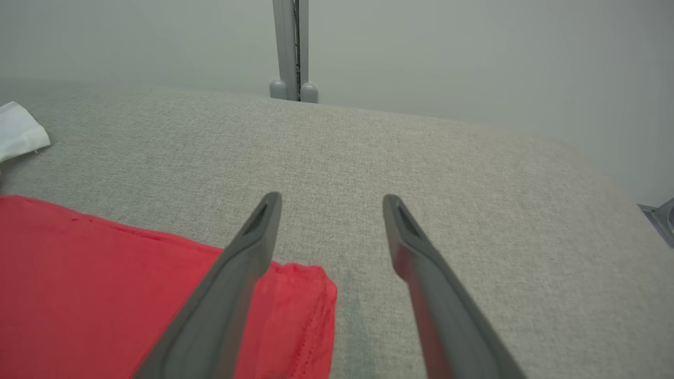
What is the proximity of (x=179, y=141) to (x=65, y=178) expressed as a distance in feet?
0.291

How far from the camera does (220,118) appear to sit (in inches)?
10.53

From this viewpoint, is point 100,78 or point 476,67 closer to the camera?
point 476,67

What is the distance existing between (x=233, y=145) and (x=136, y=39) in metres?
0.538

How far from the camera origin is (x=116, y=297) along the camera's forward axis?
13.7 cm

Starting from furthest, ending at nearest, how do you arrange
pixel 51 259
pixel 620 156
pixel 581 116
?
pixel 620 156 → pixel 581 116 → pixel 51 259

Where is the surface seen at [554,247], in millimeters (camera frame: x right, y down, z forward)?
(171, 47, 192)

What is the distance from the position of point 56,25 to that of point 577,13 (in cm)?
104.8

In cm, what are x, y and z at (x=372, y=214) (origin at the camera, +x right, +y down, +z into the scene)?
(2.9, 2.1, 19.6)

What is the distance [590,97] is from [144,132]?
763 millimetres

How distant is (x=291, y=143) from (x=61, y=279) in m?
0.184

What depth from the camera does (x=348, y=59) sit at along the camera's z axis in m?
0.524

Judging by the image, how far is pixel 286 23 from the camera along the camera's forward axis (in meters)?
0.491

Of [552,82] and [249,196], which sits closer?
[249,196]

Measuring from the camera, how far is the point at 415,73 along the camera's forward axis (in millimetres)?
524

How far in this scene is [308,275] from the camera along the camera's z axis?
0.147m

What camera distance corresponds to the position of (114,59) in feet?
1.927

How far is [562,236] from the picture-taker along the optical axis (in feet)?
0.656

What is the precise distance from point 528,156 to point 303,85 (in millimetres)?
460

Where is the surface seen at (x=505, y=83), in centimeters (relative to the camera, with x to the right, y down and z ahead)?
(34.8, -21.0, 51.0)

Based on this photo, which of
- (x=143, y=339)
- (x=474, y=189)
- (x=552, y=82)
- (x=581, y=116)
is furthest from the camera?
(x=581, y=116)

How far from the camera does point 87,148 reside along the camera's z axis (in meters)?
0.221
